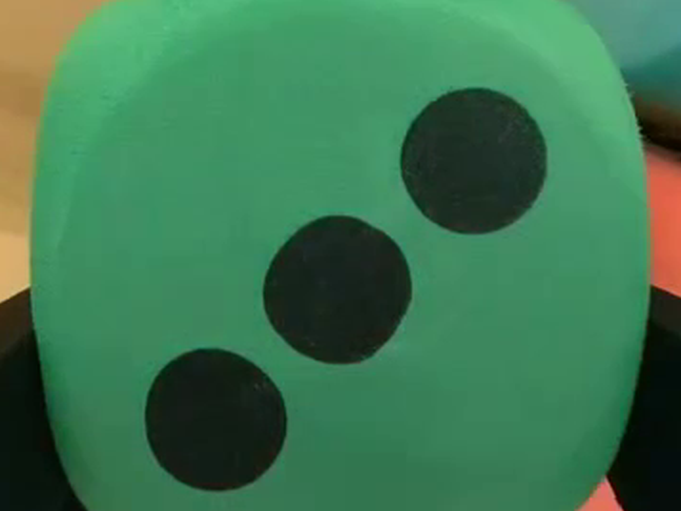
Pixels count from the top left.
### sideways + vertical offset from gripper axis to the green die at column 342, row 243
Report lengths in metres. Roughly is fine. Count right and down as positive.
0.00, -0.02

